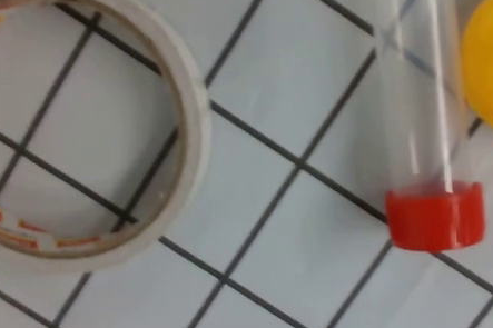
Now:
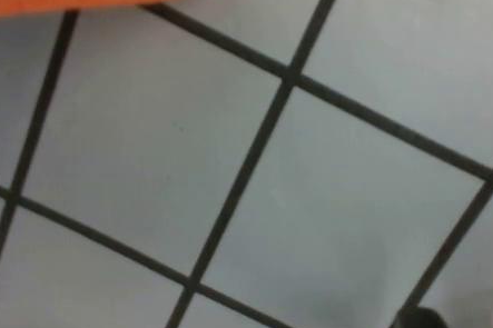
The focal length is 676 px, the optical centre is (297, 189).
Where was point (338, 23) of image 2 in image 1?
out of view
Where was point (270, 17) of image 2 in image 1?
out of view
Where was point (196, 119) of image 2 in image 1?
out of view
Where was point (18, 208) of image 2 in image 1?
out of view
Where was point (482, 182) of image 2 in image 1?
out of view
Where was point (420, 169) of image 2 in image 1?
out of view
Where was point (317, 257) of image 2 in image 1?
out of view
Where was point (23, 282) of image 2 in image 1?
out of view
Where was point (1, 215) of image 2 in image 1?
out of view
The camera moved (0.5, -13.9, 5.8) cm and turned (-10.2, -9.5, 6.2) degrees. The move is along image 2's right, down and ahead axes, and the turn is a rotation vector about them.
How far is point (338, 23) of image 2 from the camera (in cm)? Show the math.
Same point in image 1: out of view, so can't triangulate
Depth by eye ≈ 11.3 cm
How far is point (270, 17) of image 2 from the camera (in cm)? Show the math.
Same point in image 1: out of view, so can't triangulate
Depth by eye ≈ 11.5 cm
